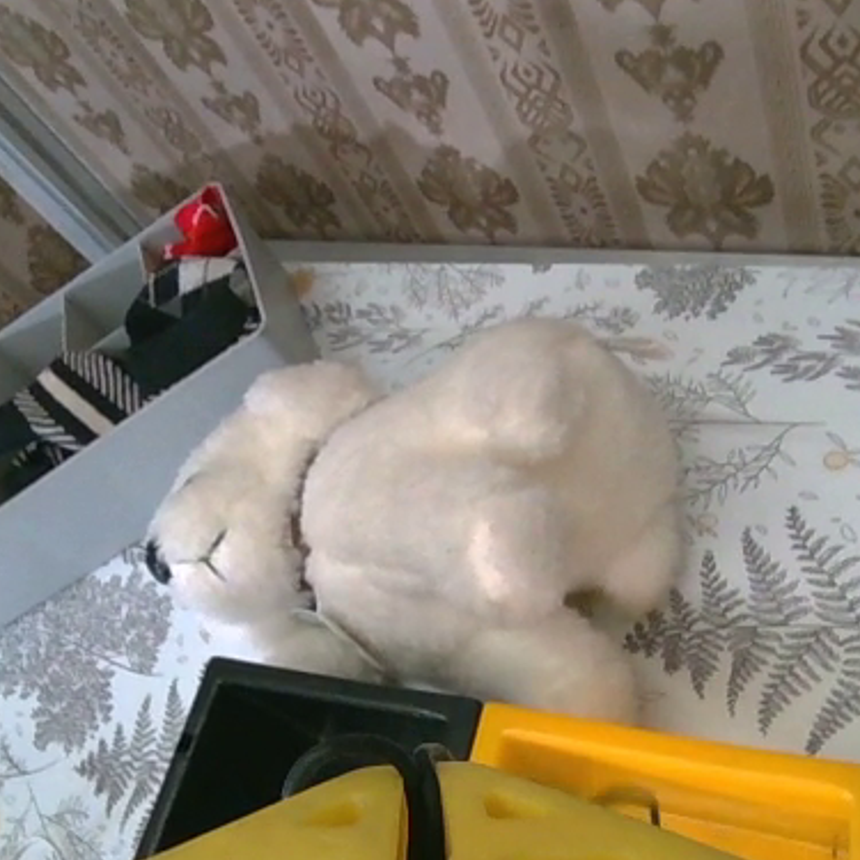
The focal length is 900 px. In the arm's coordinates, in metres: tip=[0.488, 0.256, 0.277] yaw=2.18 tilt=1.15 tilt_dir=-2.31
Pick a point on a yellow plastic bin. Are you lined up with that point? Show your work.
Yellow plastic bin: at (812, 819)
Where the gripper would land if lowered vertically: below the image
Gap right in the image ≈ 0.028 m
Gap up in the image ≈ 0.042 m
Image right, in the arm's axes = (cos(yaw), sin(yaw)) = (cos(2.18), sin(2.18)) = (-0.572, 0.820)
Image up, in the arm's axes = (-sin(yaw), cos(yaw)) = (-0.820, -0.572)
Move = gap right * image right + gap up * image up = 0.028 * (-0.572, 0.820) + 0.042 * (-0.820, -0.572) = (-0.050, -0.001) m
Goal = tip + move = (0.488, 0.256) + (-0.050, -0.001) = (0.438, 0.255) m
Distance to move = sqrt((-0.050)^2 + (-0.001)^2) = 0.050 m
Lined up (within 0.02 m)? 0.050 >= 0.02, so no
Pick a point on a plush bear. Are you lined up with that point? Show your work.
Plush bear: at (446, 533)
Where the gripper would land if lowered vertically: below the image
Gap right in the image ≈ -0.051 m
Gap up in the image ≈ 0.125 m
Image right, in the arm's axes = (cos(yaw), sin(yaw)) = (cos(2.18), sin(2.18)) = (-0.572, 0.820)
Image up, in the arm's axes = (-sin(yaw), cos(yaw)) = (-0.820, -0.572)
Move = gap right * image right + gap up * image up = -0.051 * (-0.572, 0.820) + 0.125 * (-0.820, -0.572) = (-0.073, -0.113) m
Goal = tip + move = (0.488, 0.256) + (-0.073, -0.113) = (0.415, 0.143) m
Distance to move = sqrt((-0.073)^2 + (-0.113)^2) = 0.135 m
Lined up (within 0.02 m)? 0.135 >= 0.02, so no
